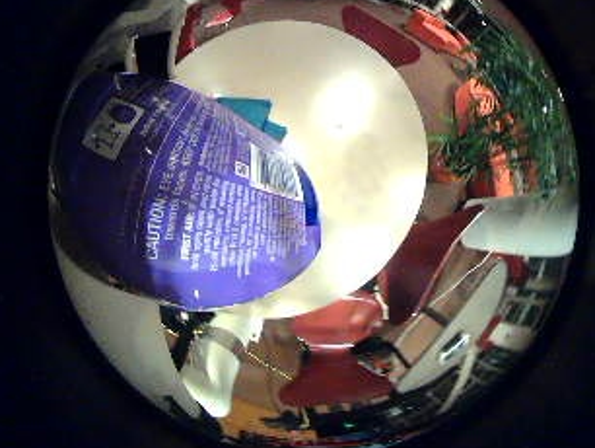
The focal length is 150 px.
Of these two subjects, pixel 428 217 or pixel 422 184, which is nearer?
pixel 422 184

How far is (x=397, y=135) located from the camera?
0.25 metres

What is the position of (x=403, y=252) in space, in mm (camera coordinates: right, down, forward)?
(387, 125, 471)

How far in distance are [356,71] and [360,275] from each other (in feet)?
1.71

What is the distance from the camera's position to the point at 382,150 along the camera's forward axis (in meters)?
0.26

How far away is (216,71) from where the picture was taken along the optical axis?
246 millimetres

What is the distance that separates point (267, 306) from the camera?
0.30m

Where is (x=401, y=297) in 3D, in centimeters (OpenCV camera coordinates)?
(30.7, 24.6, 37.6)

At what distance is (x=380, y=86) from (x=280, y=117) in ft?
0.96

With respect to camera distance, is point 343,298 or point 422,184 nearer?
point 422,184

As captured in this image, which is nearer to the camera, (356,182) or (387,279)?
(356,182)

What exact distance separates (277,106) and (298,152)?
0.13 meters

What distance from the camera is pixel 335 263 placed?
0.29 metres

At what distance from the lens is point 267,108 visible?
252 millimetres

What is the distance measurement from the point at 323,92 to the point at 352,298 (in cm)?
87.0

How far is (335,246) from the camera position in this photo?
28.3 centimetres

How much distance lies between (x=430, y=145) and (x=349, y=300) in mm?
1328

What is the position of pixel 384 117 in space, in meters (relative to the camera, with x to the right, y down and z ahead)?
(0.205, -0.244, 0.250)

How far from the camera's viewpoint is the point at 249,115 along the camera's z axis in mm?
254

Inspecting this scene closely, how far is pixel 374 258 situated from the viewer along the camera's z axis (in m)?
0.28

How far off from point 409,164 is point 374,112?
154 millimetres

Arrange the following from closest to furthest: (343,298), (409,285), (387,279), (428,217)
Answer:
(409,285) → (387,279) → (343,298) → (428,217)

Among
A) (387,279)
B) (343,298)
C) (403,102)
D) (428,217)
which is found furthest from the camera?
(428,217)
